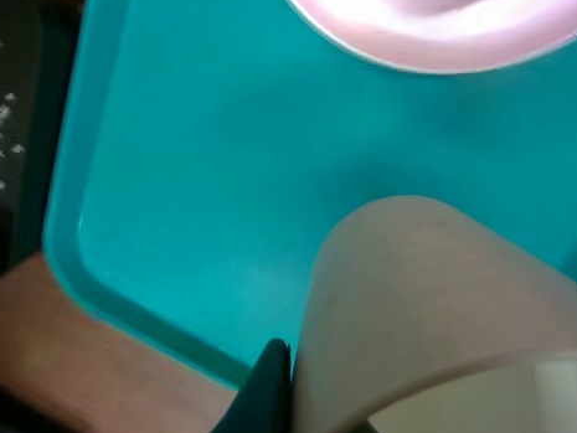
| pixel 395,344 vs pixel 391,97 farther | pixel 391,97 |
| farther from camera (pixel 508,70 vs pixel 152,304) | pixel 152,304 |
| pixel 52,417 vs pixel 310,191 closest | pixel 310,191 |
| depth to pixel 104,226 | 275mm |
